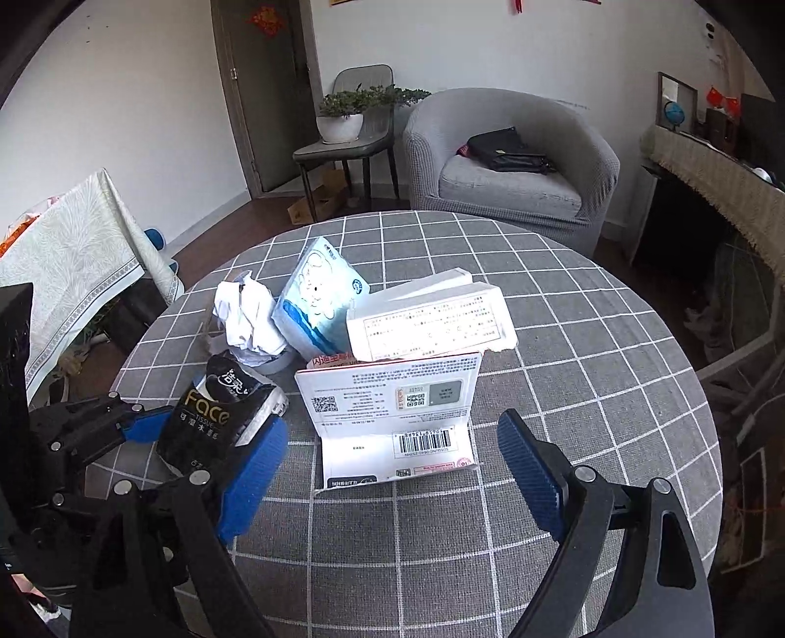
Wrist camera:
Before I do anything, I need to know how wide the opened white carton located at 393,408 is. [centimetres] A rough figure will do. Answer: 7 cm
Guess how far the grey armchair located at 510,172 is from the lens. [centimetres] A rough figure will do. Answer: 88 cm
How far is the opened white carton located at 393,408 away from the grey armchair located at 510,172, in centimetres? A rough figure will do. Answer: 103 cm
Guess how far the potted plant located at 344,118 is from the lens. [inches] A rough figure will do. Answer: 42 in
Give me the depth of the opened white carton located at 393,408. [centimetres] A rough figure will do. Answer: 13 cm
